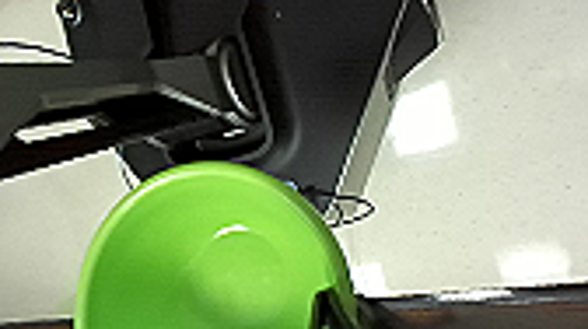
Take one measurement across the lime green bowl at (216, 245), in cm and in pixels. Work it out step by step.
Real size ~ 12.5 cm
Endpoints: (92, 245), (337, 245)
Apparent size = 337 - 92 = 245 px
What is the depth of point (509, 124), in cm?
64.3
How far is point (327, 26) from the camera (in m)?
0.418
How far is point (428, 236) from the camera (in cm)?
76.1
